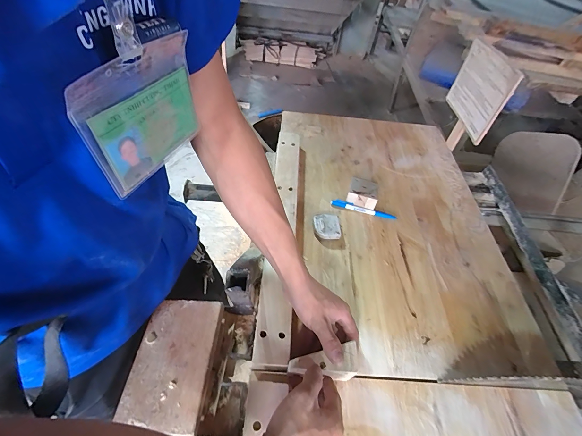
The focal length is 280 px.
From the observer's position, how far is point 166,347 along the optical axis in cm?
37.0

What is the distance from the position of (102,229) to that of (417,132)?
825mm

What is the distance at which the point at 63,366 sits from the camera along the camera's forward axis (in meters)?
0.272

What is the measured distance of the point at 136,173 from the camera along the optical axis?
0.204 meters

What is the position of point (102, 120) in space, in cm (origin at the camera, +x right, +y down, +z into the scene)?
(-11.3, -5.9, 16.9)

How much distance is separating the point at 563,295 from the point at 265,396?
21.73 inches

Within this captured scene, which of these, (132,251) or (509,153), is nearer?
(132,251)

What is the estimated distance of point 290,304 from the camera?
1.359ft

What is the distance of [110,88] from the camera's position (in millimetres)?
166

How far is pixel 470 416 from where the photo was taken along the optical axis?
0.378 metres

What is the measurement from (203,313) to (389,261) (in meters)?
0.334

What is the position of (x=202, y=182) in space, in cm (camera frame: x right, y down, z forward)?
(-21.5, -8.5, 68.2)

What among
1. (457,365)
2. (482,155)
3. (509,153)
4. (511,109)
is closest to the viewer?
(457,365)

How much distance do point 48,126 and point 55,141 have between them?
1.2cm

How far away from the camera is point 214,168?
1.174 ft

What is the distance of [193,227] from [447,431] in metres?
0.446

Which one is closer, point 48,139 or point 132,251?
point 48,139

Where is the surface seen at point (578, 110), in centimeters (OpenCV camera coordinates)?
(184.1, -68.7, 179.6)

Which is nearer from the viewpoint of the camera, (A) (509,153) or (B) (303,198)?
(B) (303,198)

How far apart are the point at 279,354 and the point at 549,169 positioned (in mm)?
1297

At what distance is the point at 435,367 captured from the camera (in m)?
0.413

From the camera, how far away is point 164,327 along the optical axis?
0.385 meters

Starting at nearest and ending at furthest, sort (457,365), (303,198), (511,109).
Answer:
(457,365), (303,198), (511,109)
